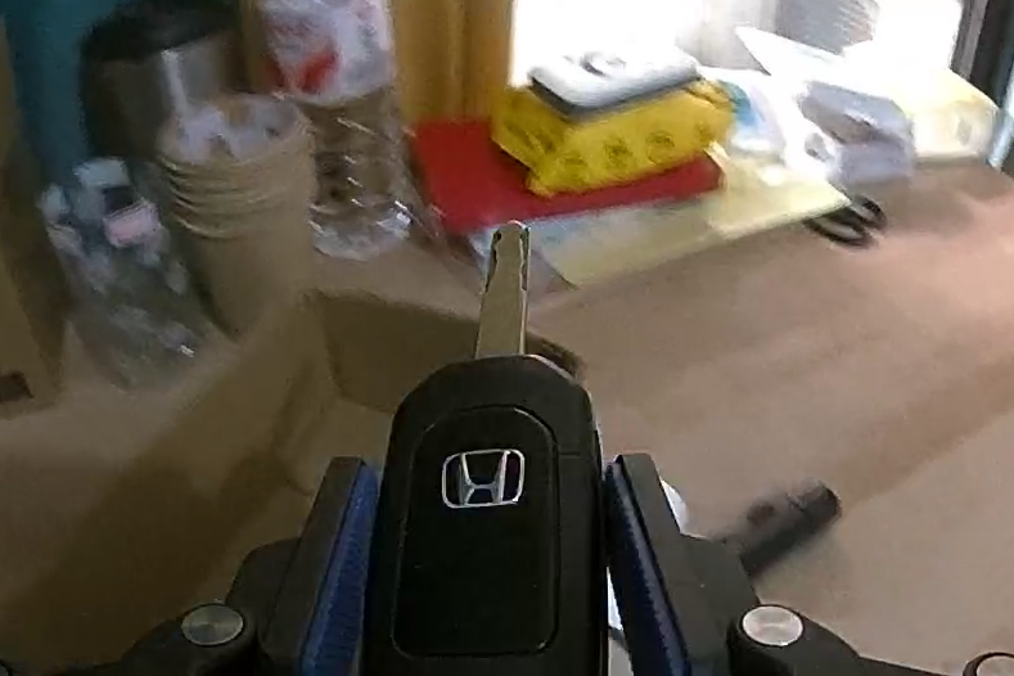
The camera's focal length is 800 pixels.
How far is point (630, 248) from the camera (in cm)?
46.3
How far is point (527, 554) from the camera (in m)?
0.105
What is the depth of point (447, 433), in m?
0.121
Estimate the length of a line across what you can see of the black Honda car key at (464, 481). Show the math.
Actual size: about 3.3 cm
Endpoints: (382, 478), (599, 488)
Apparent size = sqrt((599 - 382)^2 + (488 - 478)^2) = 217 px
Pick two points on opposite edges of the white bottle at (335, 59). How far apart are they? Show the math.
Actual size: about 6.4 cm
Endpoints: (276, 71), (392, 49)
Apparent size = sqrt((392 - 276)^2 + (71 - 49)^2) = 118 px
